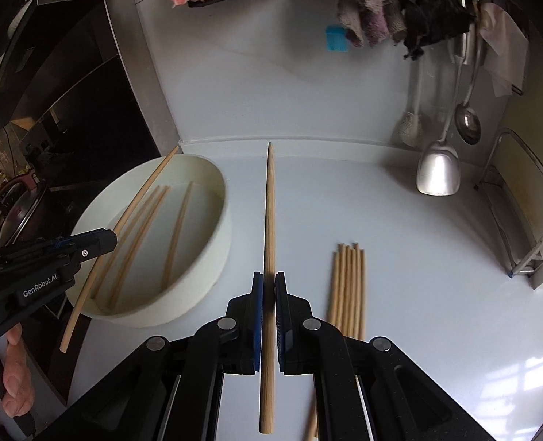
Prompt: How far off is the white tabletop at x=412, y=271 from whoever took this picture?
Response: 24.5 centimetres

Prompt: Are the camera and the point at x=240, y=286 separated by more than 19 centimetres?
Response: yep

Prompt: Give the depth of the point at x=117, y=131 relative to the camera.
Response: 36.0 centimetres

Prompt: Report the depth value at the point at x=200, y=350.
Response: 5.9 centimetres

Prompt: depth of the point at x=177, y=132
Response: 44.4 centimetres

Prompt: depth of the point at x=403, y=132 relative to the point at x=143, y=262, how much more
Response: 5.5 centimetres

